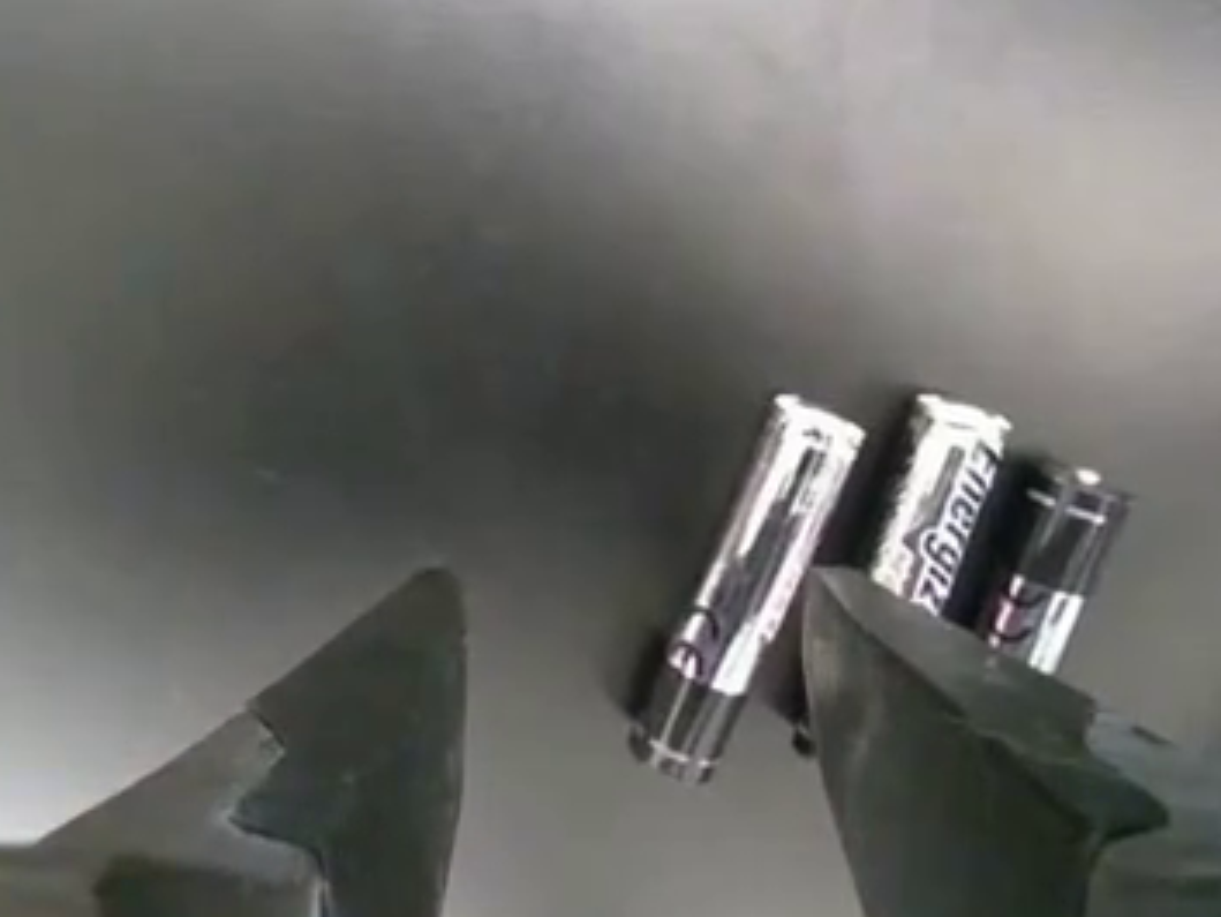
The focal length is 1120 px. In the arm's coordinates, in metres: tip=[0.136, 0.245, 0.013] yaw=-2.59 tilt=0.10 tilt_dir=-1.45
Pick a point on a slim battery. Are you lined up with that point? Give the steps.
Slim battery: at (811, 441)
Where the gripper would land: (604, 531)
Gap right in the image ≈ 0.023 m
Gap up in the image ≈ 0.011 m
Image right, in the arm's axes = (cos(yaw), sin(yaw)) = (cos(-2.59), sin(-2.59)) = (-0.852, -0.524)
Image up, in the arm's axes = (-sin(yaw), cos(yaw)) = (0.524, -0.852)
Move = gap right × image right + gap up × image up = 0.023 × (-0.852, -0.524) + 0.011 × (0.524, -0.852) = (-0.014, -0.021) m
New position = tip + move = (0.136, 0.245) + (-0.014, -0.021) = (0.122, 0.224) m
Length of the move = √((-0.014)² + (-0.021)²) = 0.025 m
Lined up (within 0.02 m)? 0.025 ≥ 0.02, so no
